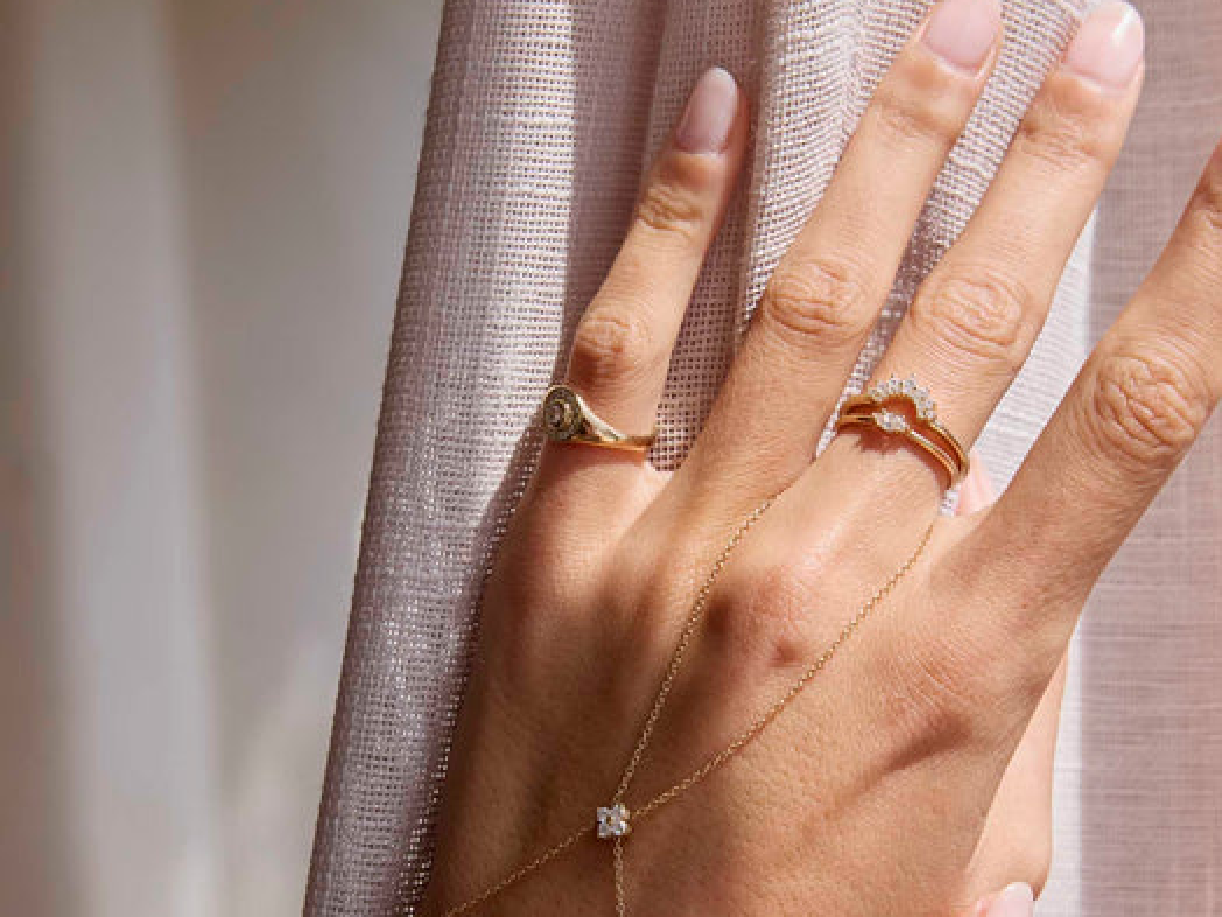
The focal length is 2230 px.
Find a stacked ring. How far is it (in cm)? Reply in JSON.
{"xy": [906, 423], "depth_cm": 29.5}
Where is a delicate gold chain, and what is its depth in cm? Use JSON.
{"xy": [640, 815], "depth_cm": 29.4}
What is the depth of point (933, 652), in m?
0.288
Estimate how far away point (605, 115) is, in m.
0.317
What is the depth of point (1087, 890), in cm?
36.5
